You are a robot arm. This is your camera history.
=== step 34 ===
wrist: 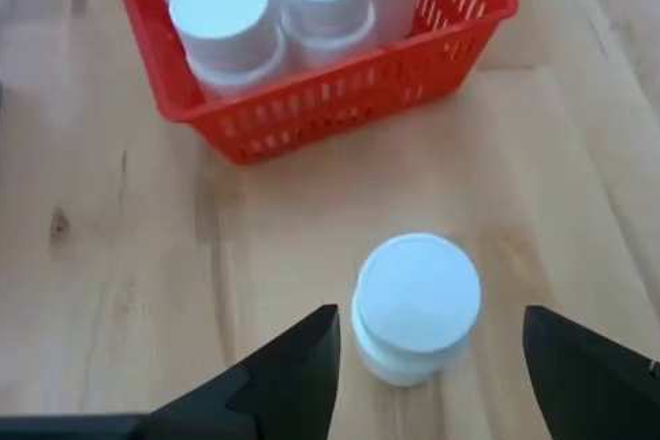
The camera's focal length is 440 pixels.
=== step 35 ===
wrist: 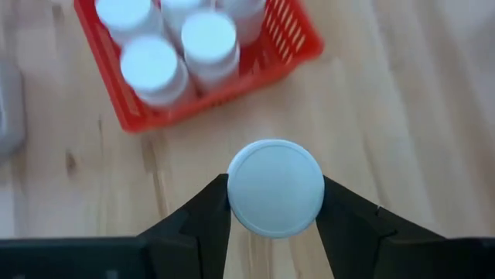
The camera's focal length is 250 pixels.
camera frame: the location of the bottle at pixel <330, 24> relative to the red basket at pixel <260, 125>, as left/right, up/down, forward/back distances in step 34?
right 0.035 meters, then up 0.037 meters, then back 0.018 meters
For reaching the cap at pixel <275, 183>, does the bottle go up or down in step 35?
down
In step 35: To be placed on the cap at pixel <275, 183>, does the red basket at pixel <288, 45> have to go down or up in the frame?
down
